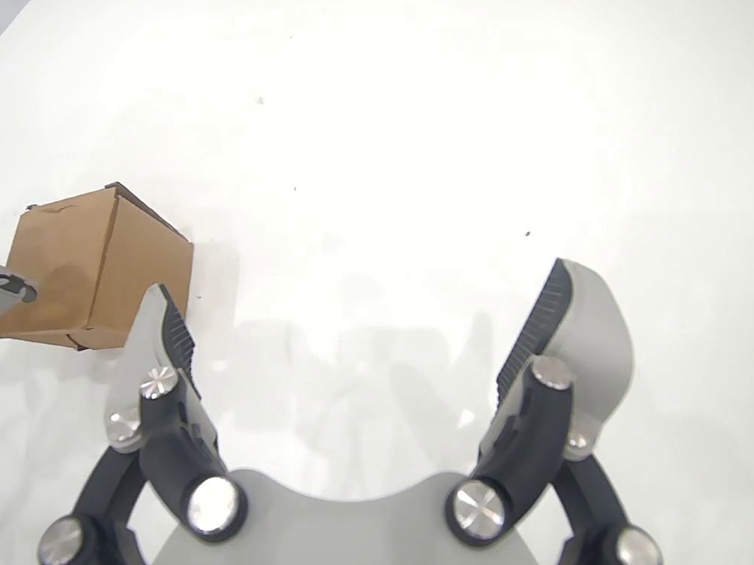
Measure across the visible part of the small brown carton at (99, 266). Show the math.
Actual span ≈ 11.7 cm
Edge pixels: (9, 254), (190, 279)
Span in the image = √((190 - 9)² + (279 - 254)²) = 183 px
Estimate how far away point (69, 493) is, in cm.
23.4
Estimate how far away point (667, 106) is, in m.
0.249
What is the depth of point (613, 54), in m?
0.272
